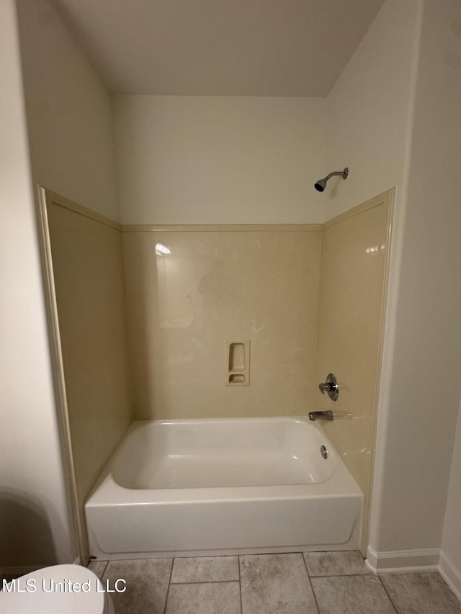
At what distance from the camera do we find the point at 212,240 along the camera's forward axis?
177cm

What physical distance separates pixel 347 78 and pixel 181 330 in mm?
1716

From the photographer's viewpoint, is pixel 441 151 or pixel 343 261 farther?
pixel 343 261

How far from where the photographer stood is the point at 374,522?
1221 mm

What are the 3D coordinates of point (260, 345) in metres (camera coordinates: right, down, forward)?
(0.21, 0.27, 1.89)

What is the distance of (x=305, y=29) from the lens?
1.19 metres

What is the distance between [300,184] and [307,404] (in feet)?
5.04

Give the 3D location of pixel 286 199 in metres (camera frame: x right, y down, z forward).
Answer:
(0.37, -0.71, 1.76)

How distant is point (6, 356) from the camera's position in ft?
3.43

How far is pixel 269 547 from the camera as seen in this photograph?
1.30 m

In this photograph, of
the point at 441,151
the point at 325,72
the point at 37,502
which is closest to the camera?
the point at 441,151

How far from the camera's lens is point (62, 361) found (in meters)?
1.09

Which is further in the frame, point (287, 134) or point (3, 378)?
point (287, 134)

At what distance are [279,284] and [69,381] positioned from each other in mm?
1320

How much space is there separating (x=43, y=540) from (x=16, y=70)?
1.83 m

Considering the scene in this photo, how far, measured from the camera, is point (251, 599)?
1123mm

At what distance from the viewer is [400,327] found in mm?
1062

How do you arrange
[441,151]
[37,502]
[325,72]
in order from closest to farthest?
[441,151]
[37,502]
[325,72]

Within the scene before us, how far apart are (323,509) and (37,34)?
228 cm

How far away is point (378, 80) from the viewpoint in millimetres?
1139

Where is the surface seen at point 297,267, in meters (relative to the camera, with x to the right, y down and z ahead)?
(0.45, -0.27, 1.83)

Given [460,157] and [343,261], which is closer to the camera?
[460,157]

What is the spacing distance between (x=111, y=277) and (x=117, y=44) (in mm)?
1131
